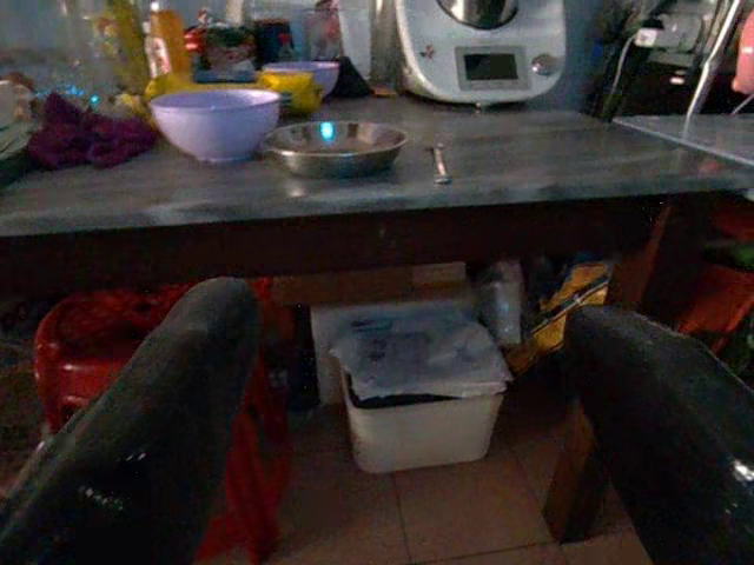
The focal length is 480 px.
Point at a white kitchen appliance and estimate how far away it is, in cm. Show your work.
Location: (475, 52)
Edge pixels: (403, 52), (564, 52)
Size in the image = 564 - 403 = 161 px
Real size: about 27.9 cm
Distance = focal length * real size / size in the image = 480 * 27.9 / 161 = 83.2 cm
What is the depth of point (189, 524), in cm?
6.8
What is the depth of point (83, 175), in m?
0.508
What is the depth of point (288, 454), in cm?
103.2
